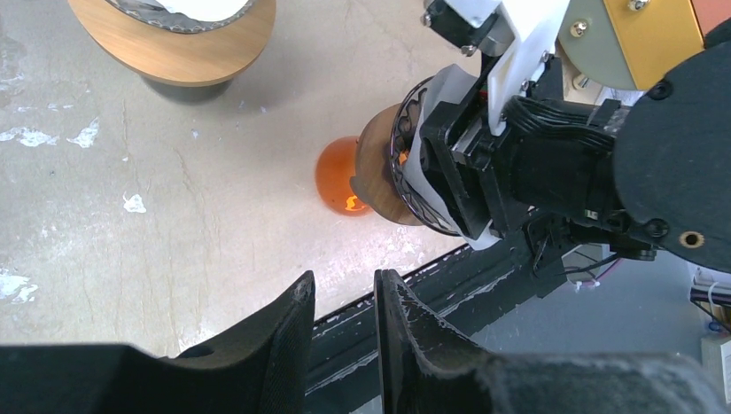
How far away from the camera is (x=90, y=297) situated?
1.105ft

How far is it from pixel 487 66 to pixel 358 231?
0.956 ft

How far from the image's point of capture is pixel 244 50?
0.253 m

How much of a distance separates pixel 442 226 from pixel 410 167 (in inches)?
1.88

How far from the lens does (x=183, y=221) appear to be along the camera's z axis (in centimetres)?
36.7

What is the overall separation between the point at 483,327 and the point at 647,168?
0.411m

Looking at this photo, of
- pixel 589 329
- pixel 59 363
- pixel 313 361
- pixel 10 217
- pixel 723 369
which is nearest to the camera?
pixel 59 363

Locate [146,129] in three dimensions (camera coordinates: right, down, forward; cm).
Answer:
(-20.3, -7.1, 35.5)

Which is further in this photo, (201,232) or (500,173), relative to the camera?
(201,232)

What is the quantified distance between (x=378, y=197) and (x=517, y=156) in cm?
11.8

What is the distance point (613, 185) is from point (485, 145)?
5.7 centimetres

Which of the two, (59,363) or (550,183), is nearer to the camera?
(59,363)

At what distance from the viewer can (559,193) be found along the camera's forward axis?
0.178 meters

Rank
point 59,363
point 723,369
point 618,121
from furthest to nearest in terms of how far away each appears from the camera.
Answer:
point 723,369, point 618,121, point 59,363

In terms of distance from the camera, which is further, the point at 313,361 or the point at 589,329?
the point at 589,329

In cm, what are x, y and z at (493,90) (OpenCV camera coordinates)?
(5.7, -5.1, 16.7)

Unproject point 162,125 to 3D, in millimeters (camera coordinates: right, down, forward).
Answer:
(-191, -77, 361)

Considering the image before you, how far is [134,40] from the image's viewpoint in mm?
229

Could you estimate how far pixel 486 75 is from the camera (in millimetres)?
174

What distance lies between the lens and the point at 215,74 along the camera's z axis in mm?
246

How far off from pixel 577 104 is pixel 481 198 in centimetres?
6.6

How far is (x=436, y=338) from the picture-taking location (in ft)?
0.279

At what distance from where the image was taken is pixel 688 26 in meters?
0.416
